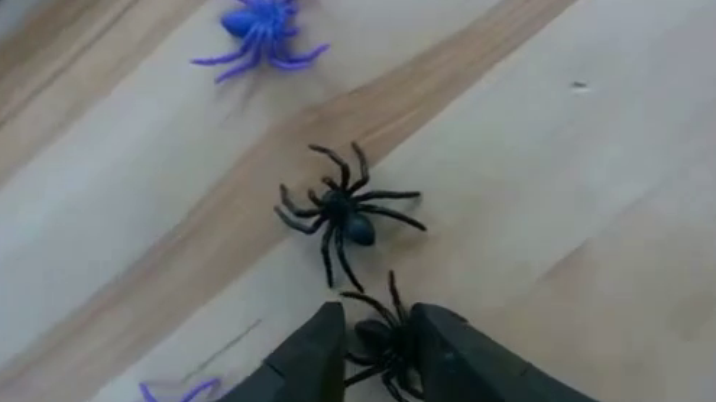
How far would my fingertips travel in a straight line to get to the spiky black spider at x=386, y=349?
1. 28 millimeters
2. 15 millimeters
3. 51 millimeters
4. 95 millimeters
2
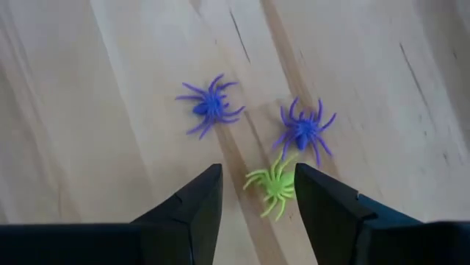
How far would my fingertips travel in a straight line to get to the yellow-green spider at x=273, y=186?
18 millimeters
